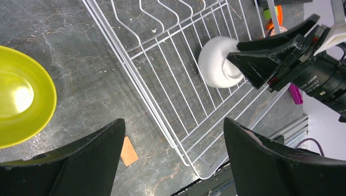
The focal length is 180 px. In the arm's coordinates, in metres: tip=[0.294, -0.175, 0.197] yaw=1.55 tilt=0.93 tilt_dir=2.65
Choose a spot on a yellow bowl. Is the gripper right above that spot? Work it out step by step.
Yellow bowl: pixel (20, 106)
Where the gripper would land: (118, 101)
Error right in the picture ≈ -0.130 m
Error up in the picture ≈ 0.002 m
Picture right, in the arm's axes = (cos(yaw), sin(yaw)) = (cos(1.55), sin(1.55)) = (0.021, 1.000)
Picture up, in the arm's axes = (-sin(yaw), cos(yaw)) = (-1.000, 0.021)
Move = error right × picture right + error up × picture up = -0.130 × (0.021, 1.000) + 0.002 × (-1.000, 0.021) = (-0.005, -0.130) m
New position = tip + move = (0.294, -0.175) + (-0.005, -0.130) = (0.289, -0.305) m
Length of the move = √((-0.005)² + (-0.130)²) = 0.130 m
Lined up (within 0.02 m)? 0.130 ≥ 0.02, so no
